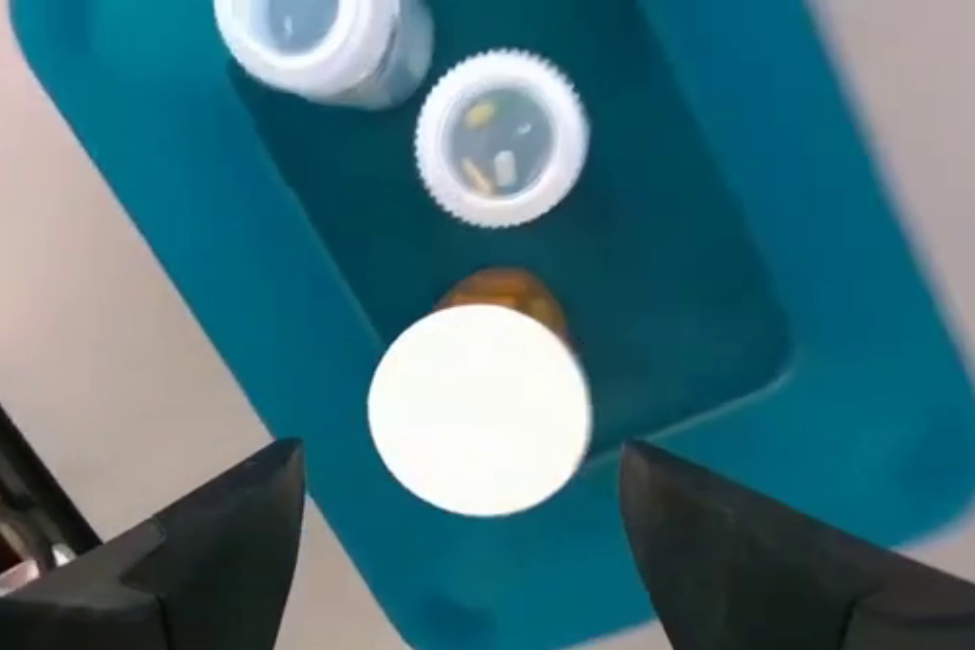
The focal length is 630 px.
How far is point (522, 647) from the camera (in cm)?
14.4
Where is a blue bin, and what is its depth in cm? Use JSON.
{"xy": [719, 253], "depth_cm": 17.0}
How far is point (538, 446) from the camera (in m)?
0.11
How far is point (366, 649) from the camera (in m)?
0.24
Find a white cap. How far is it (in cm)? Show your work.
Location: (481, 397)
Edge pixels: (368, 410), (590, 410)
Apparent size = 590 − 368 = 222 px
True size ≈ 4.0 cm
Distance = focal length × true size / apparent size = 630 × 4.0 / 222 = 11.4 cm
